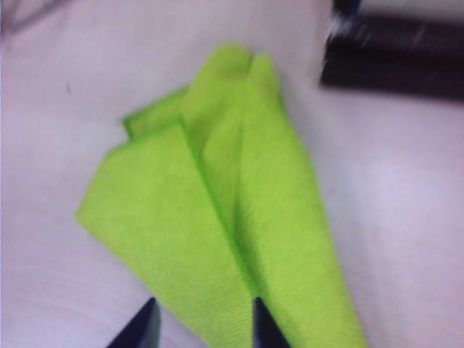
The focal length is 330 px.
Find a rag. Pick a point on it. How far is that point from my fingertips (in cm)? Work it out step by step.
Where the fingertips would meet: pixel (205, 301), depth: about 9.6 cm
Rag: pixel (218, 232), depth: about 22.3 cm
Ahead = object depth - fingertip depth = 22.3 - 9.6 = 12.7 cm
Right of the fingertips: about -0.3 cm
Down from the fingertips: about 0.3 cm
Distance = sqrt(ahead^2 + right^2 + down^2) = sqrt(12.7^2 + (-0.3)^2 + 0.3^2) = 12.7 cm
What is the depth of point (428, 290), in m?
0.218
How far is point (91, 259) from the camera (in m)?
0.266
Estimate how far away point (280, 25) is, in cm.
28.6
